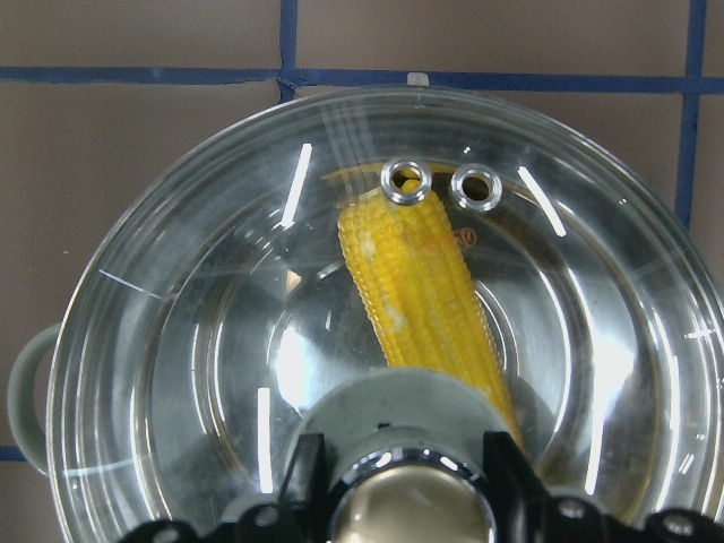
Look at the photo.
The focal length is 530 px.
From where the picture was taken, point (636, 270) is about 8.0 in away.
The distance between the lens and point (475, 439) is 6.0 in.
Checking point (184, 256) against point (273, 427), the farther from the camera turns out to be point (273, 427).
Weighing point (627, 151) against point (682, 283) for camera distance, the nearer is point (682, 283).
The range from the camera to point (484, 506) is 5.2 in.
